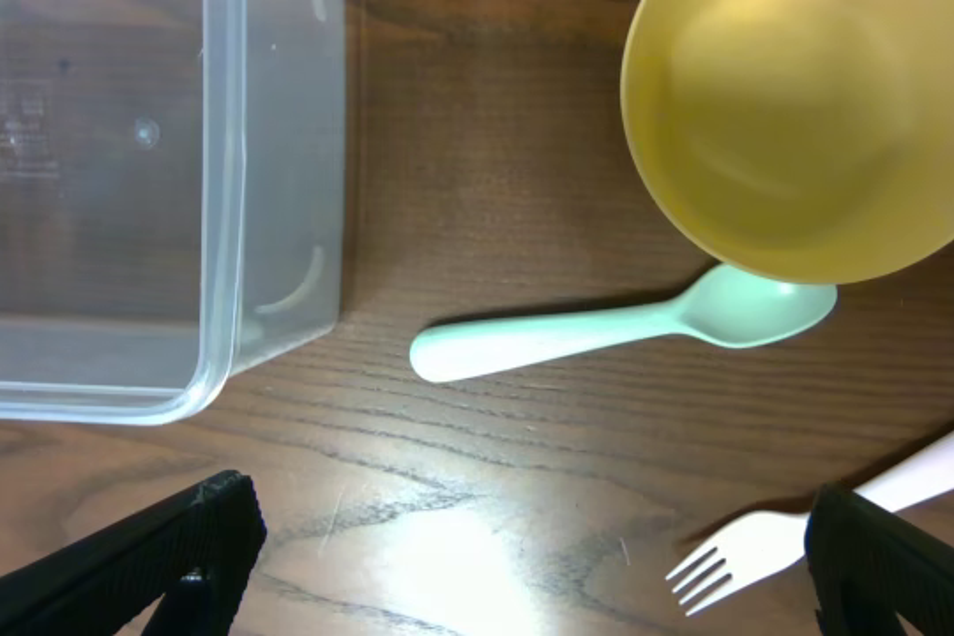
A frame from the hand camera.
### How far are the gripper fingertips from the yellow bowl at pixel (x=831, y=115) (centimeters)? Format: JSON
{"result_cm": 19.4}

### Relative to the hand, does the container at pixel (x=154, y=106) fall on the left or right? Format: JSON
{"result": "left"}

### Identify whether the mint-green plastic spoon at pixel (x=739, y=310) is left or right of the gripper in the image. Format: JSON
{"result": "right"}

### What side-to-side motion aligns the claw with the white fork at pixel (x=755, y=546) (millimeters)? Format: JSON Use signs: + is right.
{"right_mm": 89}

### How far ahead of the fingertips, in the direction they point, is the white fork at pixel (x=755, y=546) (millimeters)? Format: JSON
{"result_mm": 94}

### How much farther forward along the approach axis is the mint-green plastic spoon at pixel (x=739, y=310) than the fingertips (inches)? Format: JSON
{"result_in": 4.8}

